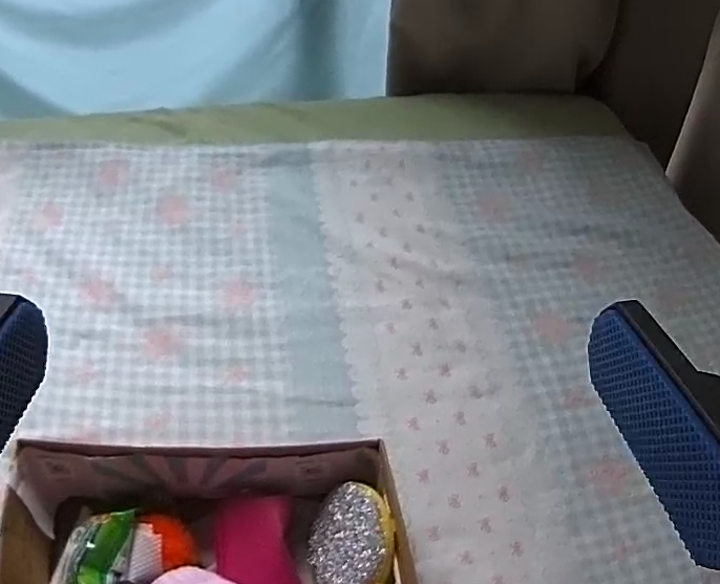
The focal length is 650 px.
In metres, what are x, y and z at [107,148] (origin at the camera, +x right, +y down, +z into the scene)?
(-0.376, -0.202, 0.893)

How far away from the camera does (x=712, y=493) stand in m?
0.08

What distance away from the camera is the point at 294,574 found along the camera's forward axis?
0.52m

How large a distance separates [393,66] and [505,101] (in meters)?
0.20

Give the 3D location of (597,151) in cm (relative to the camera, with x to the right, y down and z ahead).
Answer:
(37.4, -20.4, 94.8)

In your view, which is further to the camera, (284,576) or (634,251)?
(634,251)

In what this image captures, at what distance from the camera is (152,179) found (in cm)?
85.9

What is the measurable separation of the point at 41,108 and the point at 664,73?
1210 mm

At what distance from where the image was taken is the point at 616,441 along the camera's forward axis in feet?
2.12

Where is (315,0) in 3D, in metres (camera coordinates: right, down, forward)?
(-0.081, -0.536, 1.105)

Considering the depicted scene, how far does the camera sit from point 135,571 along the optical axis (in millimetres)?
496

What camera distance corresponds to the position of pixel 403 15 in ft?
3.15

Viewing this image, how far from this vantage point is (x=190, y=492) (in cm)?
56.9

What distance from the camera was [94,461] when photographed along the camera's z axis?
51.5cm

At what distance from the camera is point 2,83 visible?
3.614 feet

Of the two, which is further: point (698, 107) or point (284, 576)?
point (698, 107)

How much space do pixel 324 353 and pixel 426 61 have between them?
0.57 m

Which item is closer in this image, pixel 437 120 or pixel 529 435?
pixel 529 435

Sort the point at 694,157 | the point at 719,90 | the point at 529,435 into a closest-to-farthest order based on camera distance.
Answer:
the point at 529,435, the point at 719,90, the point at 694,157

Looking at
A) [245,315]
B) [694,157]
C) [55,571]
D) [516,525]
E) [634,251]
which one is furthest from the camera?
[694,157]

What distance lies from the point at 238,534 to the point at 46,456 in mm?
178

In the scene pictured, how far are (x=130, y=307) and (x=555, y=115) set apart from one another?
0.73 m

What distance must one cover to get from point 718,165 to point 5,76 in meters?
1.36
